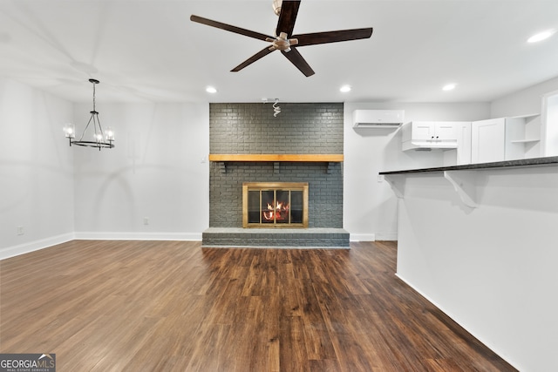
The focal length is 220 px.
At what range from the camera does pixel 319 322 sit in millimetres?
1713

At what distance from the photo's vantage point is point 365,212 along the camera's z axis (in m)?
4.21

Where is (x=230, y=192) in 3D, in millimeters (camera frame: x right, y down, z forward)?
(-946, 119, 4258)

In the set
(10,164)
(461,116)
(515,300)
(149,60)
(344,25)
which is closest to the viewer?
(515,300)

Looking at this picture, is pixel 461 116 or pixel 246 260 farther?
pixel 461 116

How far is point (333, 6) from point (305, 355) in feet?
8.69

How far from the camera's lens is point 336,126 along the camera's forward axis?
4223 millimetres

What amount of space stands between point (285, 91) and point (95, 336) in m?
3.71

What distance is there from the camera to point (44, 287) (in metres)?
2.25

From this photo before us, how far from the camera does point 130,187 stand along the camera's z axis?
4242 millimetres

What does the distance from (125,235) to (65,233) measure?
3.31 ft

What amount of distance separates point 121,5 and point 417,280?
12.4 ft

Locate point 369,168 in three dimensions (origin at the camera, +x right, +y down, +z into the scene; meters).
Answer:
(1.75, -0.34, 4.23)

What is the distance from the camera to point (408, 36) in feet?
7.29

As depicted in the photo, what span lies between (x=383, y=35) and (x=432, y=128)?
7.73ft

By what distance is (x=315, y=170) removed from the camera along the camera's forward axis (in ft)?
13.9

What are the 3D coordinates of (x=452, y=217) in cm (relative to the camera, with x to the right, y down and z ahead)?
(144, 26, 181)

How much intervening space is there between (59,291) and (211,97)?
3.34m

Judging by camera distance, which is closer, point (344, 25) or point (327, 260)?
point (344, 25)

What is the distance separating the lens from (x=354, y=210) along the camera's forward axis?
13.8 ft

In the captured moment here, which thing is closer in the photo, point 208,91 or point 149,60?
point 149,60

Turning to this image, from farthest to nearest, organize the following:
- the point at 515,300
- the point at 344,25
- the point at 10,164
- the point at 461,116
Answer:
the point at 461,116 → the point at 10,164 → the point at 344,25 → the point at 515,300

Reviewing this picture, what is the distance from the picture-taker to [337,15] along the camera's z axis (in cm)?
193
